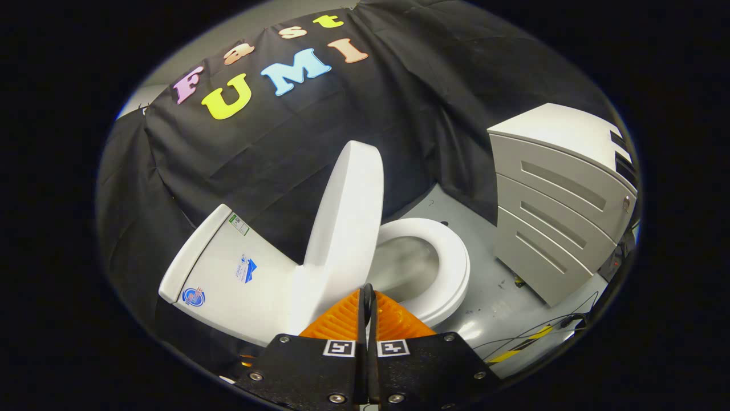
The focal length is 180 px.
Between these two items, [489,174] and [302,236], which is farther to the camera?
[302,236]

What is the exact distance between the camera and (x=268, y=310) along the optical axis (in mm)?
333

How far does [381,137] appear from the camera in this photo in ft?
3.656

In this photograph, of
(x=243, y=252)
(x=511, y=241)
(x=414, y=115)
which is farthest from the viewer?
(x=414, y=115)

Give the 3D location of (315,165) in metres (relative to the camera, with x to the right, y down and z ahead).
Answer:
(-0.336, -0.307, 1.070)

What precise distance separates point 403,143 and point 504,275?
3.588 ft

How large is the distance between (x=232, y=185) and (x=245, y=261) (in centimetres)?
83.3

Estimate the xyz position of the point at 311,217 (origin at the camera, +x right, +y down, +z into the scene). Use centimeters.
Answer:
(-40.0, 7.0, 121.3)

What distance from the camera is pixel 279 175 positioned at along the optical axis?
1.018 metres

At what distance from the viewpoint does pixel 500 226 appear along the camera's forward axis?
539 mm

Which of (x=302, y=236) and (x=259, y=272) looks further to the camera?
(x=302, y=236)

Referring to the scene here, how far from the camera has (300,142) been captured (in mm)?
976

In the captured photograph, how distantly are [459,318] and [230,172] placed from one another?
4.880 feet

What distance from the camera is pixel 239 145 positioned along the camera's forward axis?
0.832 m

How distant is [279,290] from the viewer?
1.382 ft

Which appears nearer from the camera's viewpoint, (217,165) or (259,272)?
(259,272)

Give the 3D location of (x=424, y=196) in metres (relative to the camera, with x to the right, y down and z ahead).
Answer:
(0.434, -0.111, 1.421)

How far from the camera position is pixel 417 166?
1.288m

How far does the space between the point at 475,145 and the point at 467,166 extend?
17.1cm

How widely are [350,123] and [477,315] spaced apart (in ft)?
4.336

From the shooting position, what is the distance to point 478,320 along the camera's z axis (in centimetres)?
48.8

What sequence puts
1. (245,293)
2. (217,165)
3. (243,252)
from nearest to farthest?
(245,293)
(243,252)
(217,165)

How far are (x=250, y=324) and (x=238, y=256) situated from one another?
0.202 meters
